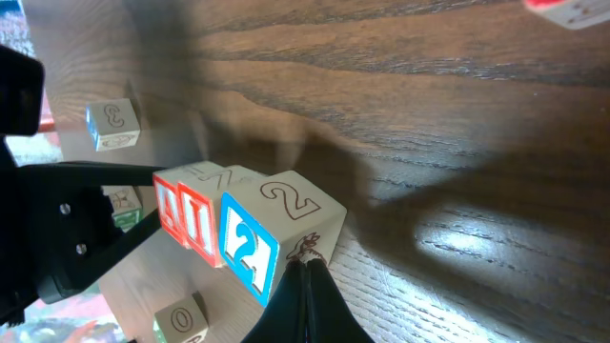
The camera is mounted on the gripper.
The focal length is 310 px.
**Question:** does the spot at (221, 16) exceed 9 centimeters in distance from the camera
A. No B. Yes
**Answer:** B

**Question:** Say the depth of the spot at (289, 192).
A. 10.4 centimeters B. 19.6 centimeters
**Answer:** A

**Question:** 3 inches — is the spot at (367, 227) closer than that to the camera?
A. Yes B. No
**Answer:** B

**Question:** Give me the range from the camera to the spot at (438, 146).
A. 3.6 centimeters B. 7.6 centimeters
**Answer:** B

